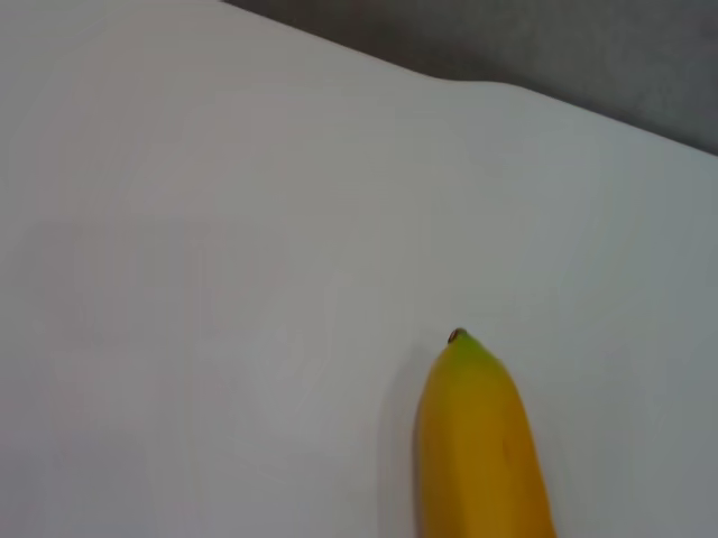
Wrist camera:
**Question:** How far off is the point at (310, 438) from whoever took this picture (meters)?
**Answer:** The depth is 0.234 m.

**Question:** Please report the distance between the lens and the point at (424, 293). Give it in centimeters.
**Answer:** Somewhere near 29.0 cm.

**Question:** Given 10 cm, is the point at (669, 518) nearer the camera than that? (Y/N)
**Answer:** N

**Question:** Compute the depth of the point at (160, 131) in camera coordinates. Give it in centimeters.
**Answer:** It's about 32.0 cm away.

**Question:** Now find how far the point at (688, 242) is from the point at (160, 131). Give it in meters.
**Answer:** Best guess: 0.270 m.

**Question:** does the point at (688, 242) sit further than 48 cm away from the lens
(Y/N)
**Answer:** N

